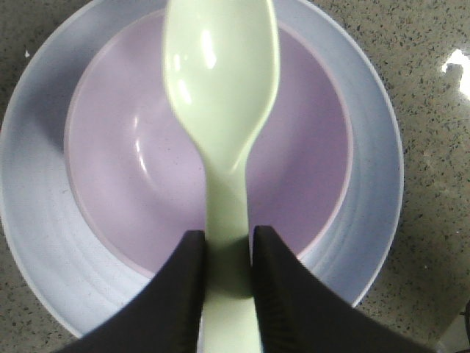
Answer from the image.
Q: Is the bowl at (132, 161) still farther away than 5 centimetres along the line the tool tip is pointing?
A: yes
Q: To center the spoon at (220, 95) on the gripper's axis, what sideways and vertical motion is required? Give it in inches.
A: It's 0.1 inches to the left and 1.8 inches up in the gripper's frame.
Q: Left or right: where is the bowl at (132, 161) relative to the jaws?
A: From what I can see, left.
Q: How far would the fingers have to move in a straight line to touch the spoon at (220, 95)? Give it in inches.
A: 2.1 inches in a straight line.
